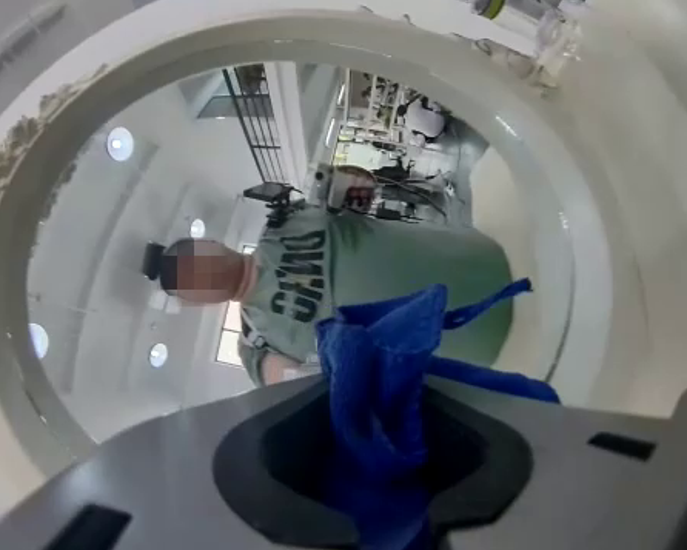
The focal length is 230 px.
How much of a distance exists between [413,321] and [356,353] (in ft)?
0.097

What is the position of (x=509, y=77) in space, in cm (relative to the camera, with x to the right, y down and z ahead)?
(17.1, -20.8, 16.1)

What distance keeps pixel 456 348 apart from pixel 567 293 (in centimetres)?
36.0

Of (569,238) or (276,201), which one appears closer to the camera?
(569,238)

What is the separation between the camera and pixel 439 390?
0.085 metres

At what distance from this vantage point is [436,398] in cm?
8.3

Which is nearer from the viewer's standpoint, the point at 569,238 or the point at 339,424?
the point at 339,424

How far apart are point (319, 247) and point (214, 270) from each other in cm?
29.8

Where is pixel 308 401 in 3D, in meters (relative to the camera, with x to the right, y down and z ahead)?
(-0.014, 0.048, 0.083)

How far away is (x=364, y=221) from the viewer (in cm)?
57.0

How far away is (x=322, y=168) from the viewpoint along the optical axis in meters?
0.458

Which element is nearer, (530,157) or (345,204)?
(530,157)

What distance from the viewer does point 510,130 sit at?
167 millimetres

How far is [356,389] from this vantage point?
0.285 ft

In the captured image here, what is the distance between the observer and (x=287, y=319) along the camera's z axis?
0.526 meters

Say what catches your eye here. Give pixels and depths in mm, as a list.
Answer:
- bunched cloth (381, 418): 88 mm

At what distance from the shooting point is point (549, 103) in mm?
165
